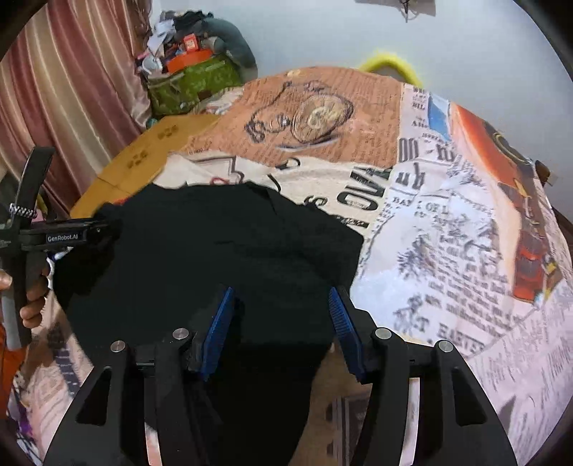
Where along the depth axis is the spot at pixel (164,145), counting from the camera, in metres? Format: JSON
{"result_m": 0.527}
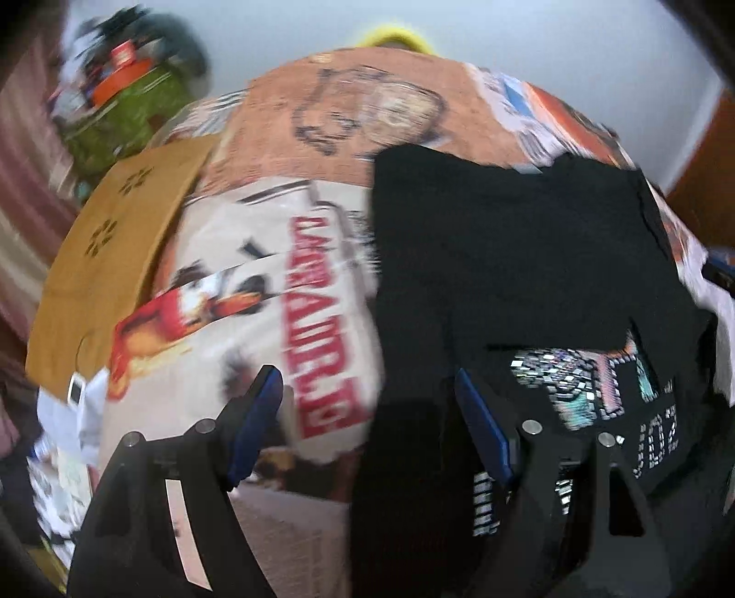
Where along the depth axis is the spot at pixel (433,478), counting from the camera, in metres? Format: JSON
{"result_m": 0.106}
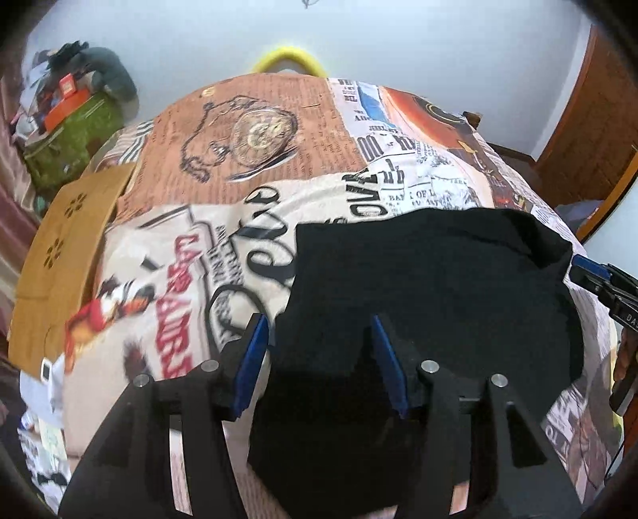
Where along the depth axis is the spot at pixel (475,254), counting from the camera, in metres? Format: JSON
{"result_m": 0.173}
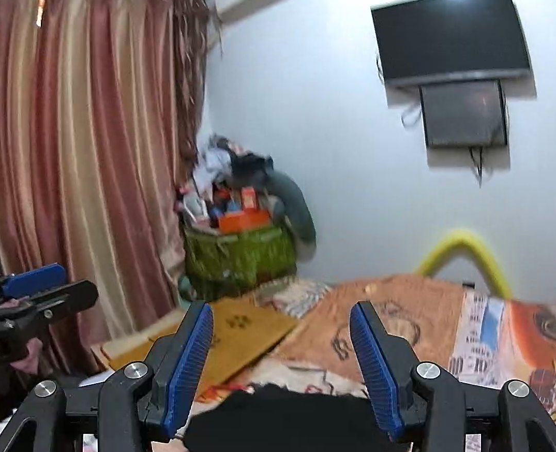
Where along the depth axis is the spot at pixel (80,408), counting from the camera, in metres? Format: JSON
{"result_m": 0.062}
